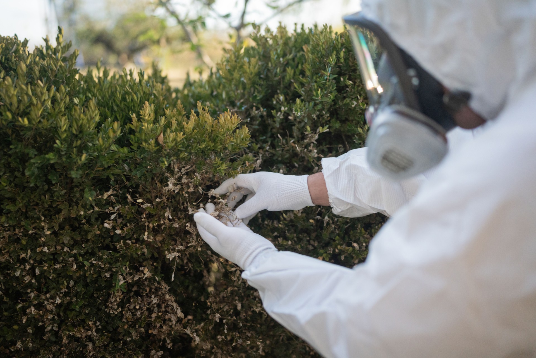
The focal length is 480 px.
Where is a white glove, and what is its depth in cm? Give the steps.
Pixel: (266, 192)
Edges: (215, 192), (308, 192)
Span in the image = 308 - 215 = 93 px
Real span ≈ 15.8 cm
Depth = focal length · real span / span in the image = 480 · 15.8 / 93 = 81.5 cm
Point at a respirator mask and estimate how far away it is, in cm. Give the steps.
Pixel: (401, 104)
Edges: (359, 12), (425, 170)
Span in the image = √((425 - 359)² + (170 - 12)²) = 171 px
Real span ≈ 21.6 cm
Depth = focal length · real span / span in the image = 480 · 21.6 / 171 = 60.6 cm
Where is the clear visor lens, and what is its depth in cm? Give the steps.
Pixel: (375, 71)
Edges: (358, 26), (387, 105)
Span in the image = √((387 - 358)² + (105 - 26)²) = 84 px
Real span ≈ 11.8 cm
Depth = focal length · real span / span in the image = 480 · 11.8 / 84 = 67.4 cm
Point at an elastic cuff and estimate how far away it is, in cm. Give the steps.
Pixel: (294, 192)
Edges: (286, 175), (302, 208)
Span in the image = √((302 - 286)² + (208 - 175)²) = 37 px
Real span ≈ 6.2 cm
Depth = focal length · real span / span in the image = 480 · 6.2 / 37 = 80.4 cm
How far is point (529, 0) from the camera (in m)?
0.523
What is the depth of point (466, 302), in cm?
52.5
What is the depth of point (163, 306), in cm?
80.4
